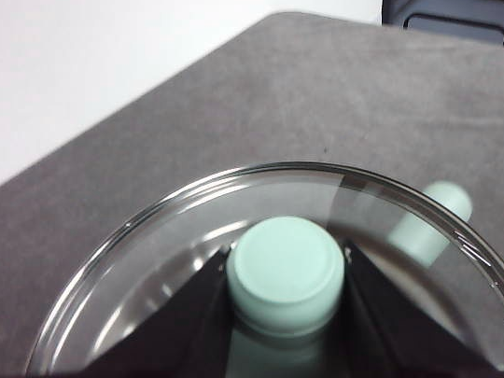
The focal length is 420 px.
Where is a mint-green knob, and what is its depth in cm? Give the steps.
Location: (286, 261)
Opposite edges: (285, 217), (285, 336)
Size in pixels = 336 - 217 = 119 px
Physical size ~ 3.1 cm
Distance = focal length * physical size / size in pixels = 420 * 3.1 / 119 = 10.9 cm
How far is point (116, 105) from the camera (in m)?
0.572
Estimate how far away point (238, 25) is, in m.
0.747
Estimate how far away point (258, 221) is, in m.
0.187
